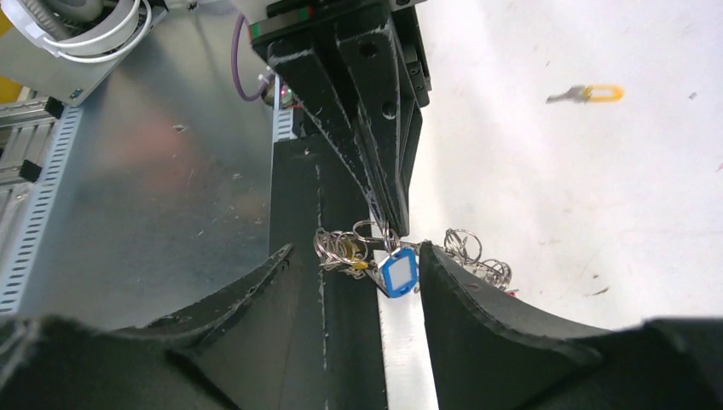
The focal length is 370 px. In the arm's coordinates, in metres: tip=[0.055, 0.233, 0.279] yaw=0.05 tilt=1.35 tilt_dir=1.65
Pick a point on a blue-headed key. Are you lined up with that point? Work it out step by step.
Blue-headed key: pixel (399, 271)
Going straight down, the gripper lands at: (396, 337)
Gap right in the picture ~ 0.014 m
Gap up in the picture ~ 0.011 m
Picture right, in the arm's axes = (cos(yaw), sin(yaw)) = (cos(0.05), sin(0.05)) = (0.999, 0.050)
Picture up, in the arm's axes = (-sin(yaw), cos(yaw)) = (-0.050, 0.999)
Move = gap right * picture right + gap up * picture up = 0.014 * (0.999, 0.050) + 0.011 * (-0.050, 0.999) = (0.013, 0.012) m
Target = tip + move = (0.055, 0.233) + (0.013, 0.012) = (0.068, 0.245) m
Length of the move = sqrt(0.013**2 + 0.012**2) = 0.018 m
Lined up (within 0.02 m)? 0.018 < 0.02, so yes
